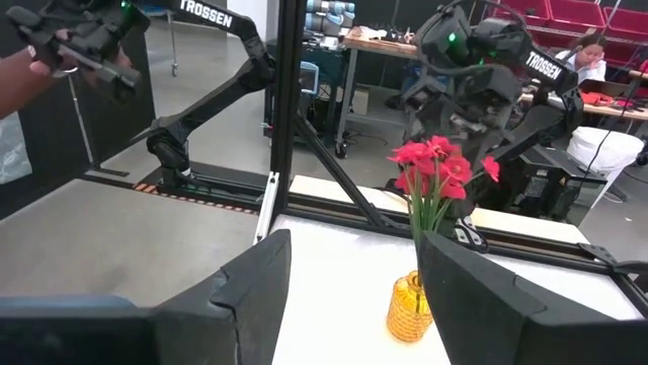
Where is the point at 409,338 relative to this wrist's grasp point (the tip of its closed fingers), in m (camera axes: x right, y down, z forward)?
(0.115, 0.212, 0.377)

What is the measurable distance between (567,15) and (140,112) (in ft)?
14.546

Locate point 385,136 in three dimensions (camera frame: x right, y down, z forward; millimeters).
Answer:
(636, -509, 3484)

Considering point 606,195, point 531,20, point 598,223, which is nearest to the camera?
point 598,223

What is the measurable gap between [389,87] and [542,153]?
1745 mm

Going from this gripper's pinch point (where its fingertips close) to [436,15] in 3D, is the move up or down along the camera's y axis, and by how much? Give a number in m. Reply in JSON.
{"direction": "up", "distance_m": 0.270}

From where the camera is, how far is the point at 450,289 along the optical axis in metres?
0.083

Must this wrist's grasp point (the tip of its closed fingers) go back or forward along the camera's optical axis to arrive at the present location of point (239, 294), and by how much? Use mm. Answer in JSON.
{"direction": "back", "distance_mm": 48}

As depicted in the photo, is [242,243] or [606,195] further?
[606,195]

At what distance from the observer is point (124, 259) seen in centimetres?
163.8

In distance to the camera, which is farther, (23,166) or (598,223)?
(598,223)

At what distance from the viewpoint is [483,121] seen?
1.577ft

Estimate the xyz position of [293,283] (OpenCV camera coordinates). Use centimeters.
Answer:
(-5.6, 17.0, 55.8)

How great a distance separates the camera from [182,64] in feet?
15.203

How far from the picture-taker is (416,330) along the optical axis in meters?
0.477

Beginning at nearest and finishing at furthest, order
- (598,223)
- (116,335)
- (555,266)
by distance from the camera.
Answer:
(116,335) → (555,266) → (598,223)

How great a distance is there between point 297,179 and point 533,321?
0.804 meters

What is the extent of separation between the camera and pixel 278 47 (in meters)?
0.547

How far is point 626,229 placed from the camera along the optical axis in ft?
8.194

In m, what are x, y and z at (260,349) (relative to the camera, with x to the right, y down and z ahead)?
(-0.014, 0.036, 0.072)

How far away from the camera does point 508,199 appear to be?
7.274 ft

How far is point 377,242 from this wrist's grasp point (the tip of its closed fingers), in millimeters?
589

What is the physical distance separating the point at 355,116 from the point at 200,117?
2286 mm

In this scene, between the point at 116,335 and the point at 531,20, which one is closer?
the point at 116,335

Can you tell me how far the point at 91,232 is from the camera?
1.769 m

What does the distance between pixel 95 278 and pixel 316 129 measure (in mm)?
1952

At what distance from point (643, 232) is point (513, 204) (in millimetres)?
1232
